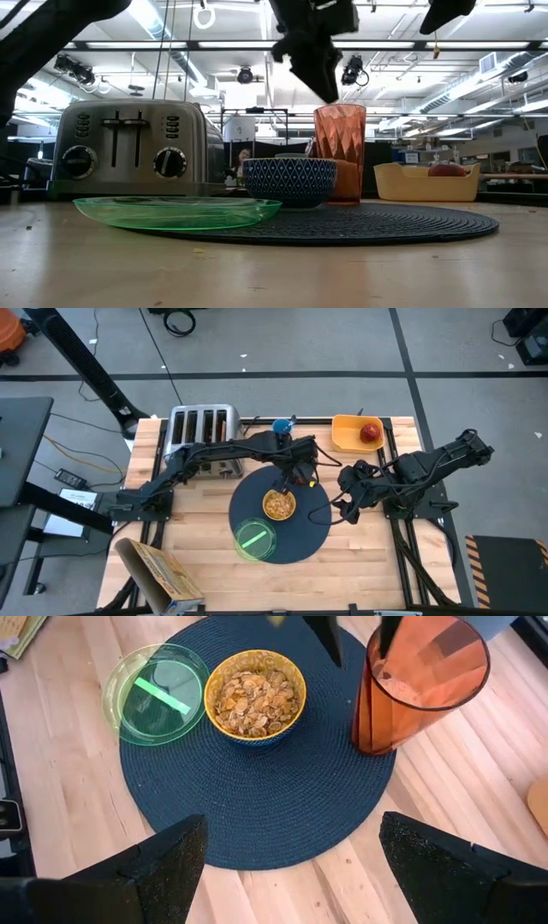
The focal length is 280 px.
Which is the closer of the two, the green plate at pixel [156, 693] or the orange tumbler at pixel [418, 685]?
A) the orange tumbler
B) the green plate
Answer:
A) the orange tumbler
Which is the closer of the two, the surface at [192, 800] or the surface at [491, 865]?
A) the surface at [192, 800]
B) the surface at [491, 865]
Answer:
B) the surface at [491, 865]
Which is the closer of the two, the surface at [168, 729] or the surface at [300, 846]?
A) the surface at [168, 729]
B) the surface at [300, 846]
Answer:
B) the surface at [300, 846]
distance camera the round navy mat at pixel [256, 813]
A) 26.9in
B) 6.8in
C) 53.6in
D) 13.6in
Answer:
D) 13.6in
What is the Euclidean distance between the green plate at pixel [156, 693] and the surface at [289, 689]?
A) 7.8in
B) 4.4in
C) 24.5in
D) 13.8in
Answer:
A) 7.8in
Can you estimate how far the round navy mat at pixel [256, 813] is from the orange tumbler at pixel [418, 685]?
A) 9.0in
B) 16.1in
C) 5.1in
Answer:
A) 9.0in
